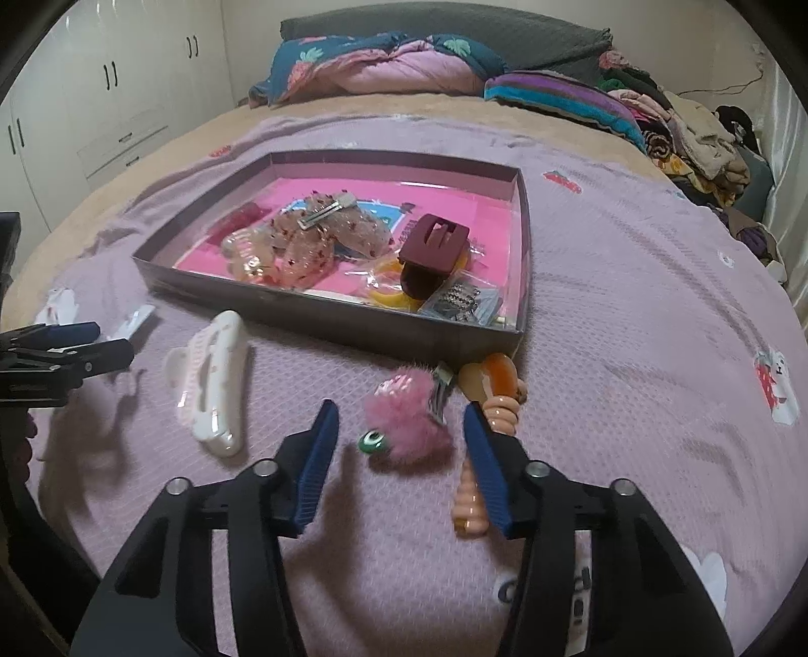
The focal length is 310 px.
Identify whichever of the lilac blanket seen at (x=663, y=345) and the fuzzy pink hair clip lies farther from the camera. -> the lilac blanket
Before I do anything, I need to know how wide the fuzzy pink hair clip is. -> 1.3 inches
